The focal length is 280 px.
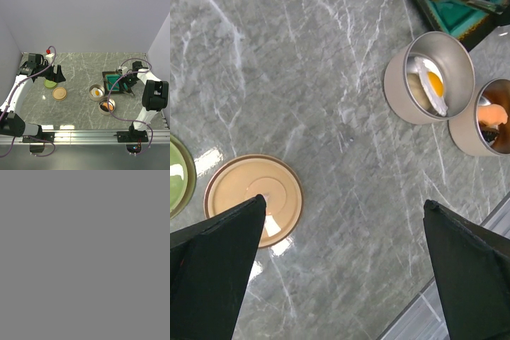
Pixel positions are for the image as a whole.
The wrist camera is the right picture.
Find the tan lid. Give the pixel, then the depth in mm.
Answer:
(275,186), 341 mm

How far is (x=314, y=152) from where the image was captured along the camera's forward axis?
36.8 centimetres

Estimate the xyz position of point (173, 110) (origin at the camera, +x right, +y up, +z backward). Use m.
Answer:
(-0.185, 0.066, -0.316)

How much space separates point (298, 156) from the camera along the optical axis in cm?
36.1

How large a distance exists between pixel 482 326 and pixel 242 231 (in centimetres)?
9.8

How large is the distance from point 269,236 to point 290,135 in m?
0.129

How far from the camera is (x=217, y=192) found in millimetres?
325

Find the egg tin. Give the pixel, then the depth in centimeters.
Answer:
[395, 85], 36.7 centimeters

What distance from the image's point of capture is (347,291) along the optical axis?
38.5 cm

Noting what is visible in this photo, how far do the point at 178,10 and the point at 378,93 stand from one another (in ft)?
0.849

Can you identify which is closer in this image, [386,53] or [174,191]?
[174,191]

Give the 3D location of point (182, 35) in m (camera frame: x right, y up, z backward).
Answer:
(-0.176, 0.152, -0.318)

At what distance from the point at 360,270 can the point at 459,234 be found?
12.53 inches

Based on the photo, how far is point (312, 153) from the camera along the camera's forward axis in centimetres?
36.8

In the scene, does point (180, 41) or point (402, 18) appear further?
point (402, 18)

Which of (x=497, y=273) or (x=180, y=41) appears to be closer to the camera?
(x=497, y=273)

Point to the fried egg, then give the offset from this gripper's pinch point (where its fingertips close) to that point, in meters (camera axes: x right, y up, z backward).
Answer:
[435,85], offset (0.128, 0.134, -0.221)

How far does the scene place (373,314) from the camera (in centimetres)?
39.9

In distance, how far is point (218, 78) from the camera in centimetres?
33.0

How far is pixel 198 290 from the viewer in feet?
0.295
